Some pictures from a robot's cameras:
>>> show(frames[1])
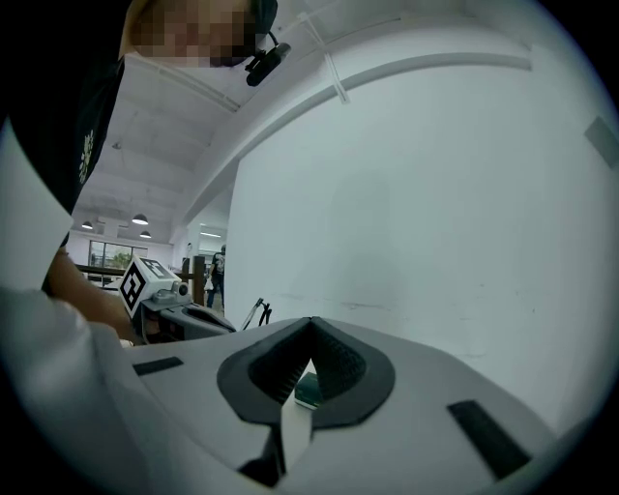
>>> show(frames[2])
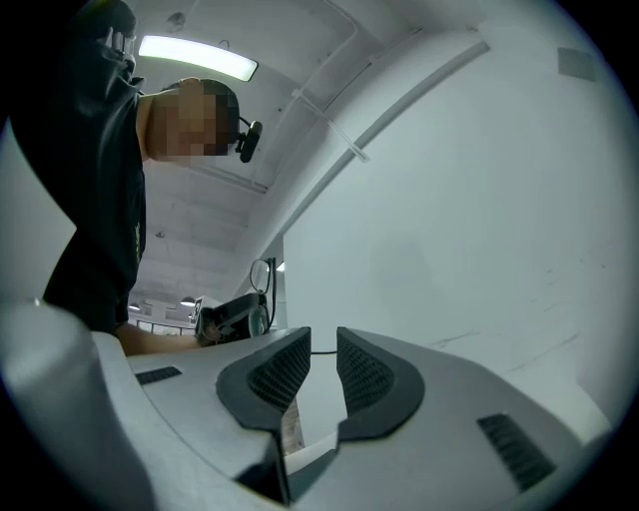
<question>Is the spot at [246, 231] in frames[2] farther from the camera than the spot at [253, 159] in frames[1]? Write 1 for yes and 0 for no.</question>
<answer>1</answer>
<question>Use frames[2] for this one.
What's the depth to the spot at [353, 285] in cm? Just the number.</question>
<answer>68.8</answer>
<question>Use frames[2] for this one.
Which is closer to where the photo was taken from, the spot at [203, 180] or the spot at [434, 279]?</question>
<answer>spot at [434, 279]</answer>
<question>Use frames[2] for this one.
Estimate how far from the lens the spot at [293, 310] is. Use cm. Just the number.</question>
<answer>105.5</answer>
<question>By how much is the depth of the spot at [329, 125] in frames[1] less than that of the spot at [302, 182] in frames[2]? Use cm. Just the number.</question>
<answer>74.0</answer>
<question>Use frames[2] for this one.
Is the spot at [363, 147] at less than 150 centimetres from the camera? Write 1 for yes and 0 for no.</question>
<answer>1</answer>
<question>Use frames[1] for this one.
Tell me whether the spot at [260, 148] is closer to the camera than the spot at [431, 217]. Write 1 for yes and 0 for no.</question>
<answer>0</answer>
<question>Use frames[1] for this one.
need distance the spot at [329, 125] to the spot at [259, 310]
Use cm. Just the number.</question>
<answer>102.4</answer>
